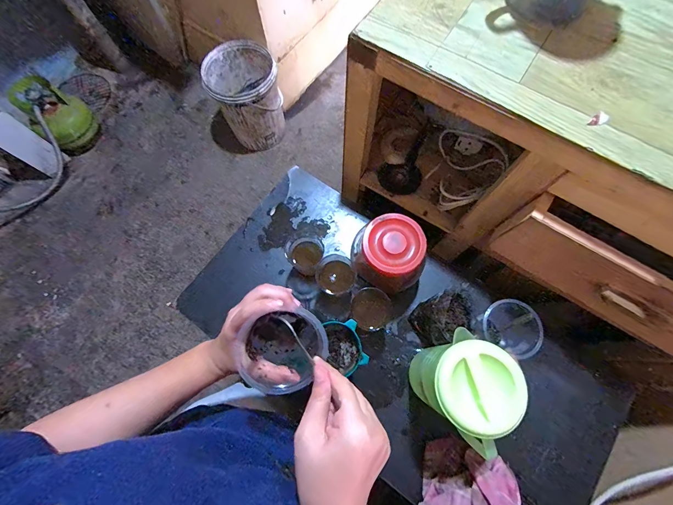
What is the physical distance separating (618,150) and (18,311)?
2081 mm

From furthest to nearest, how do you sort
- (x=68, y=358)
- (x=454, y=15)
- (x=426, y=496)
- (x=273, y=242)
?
(x=68, y=358) > (x=273, y=242) > (x=426, y=496) > (x=454, y=15)

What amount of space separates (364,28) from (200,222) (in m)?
1.354

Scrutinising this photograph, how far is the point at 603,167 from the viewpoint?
0.374 metres

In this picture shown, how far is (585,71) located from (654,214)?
199 mm

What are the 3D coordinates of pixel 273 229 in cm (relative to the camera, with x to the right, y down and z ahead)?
(-13.7, -4.9, 66.7)

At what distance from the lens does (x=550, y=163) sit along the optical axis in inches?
16.07

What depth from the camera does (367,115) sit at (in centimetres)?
53.6

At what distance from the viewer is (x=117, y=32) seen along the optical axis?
1659 mm

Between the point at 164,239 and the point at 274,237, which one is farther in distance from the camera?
the point at 164,239

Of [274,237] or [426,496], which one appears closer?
[426,496]

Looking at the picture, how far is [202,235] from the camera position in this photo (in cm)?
153.6

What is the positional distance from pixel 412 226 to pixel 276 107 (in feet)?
3.819

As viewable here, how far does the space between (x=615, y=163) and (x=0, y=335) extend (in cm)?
208.2

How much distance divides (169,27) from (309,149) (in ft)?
3.467

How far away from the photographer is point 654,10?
42.7 cm

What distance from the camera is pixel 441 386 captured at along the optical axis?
1.257 feet

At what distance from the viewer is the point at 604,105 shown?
1.229ft

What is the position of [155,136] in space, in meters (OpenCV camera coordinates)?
(-1.016, -0.652, 1.734)

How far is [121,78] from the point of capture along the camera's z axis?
174.1 cm

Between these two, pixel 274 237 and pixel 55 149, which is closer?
pixel 274 237

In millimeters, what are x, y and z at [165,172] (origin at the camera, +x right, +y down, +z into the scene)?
(-931, -438, 1680)

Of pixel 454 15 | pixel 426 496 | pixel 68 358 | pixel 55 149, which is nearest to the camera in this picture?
pixel 454 15
